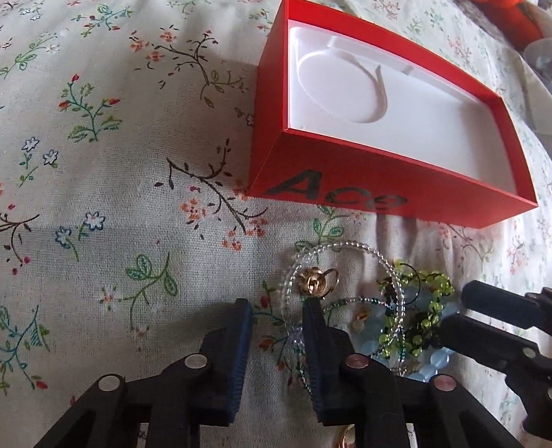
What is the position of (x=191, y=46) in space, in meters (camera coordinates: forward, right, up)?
(0.146, -0.052, 0.109)

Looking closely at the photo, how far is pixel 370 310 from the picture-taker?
5.44 inches

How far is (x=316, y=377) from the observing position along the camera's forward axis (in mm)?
77

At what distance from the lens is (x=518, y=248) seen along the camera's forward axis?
0.669ft

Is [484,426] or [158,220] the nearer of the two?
[484,426]

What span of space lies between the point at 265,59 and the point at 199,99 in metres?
0.04

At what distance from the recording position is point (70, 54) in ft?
0.38

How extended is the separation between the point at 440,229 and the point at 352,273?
7.8 centimetres

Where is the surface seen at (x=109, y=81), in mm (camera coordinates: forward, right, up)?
(123, -91, 78)

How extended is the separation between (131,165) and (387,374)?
12.6 centimetres

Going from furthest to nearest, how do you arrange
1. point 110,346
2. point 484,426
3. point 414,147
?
1. point 414,147
2. point 110,346
3. point 484,426

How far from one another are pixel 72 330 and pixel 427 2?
527 mm

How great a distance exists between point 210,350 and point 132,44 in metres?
0.17

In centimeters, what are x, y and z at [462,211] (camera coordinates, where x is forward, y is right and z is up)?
(14.7, 11.3, 0.8)

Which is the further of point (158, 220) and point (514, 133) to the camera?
point (514, 133)

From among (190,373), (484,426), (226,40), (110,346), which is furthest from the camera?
(226,40)

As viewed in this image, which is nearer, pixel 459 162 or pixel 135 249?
pixel 135 249

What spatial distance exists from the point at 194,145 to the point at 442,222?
0.527ft

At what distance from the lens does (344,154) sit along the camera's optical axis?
0.322ft

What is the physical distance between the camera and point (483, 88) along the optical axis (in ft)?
0.50

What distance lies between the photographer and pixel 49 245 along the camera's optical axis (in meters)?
0.09

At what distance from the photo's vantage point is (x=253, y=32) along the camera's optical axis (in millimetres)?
167

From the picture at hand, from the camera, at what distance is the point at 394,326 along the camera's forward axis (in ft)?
0.43
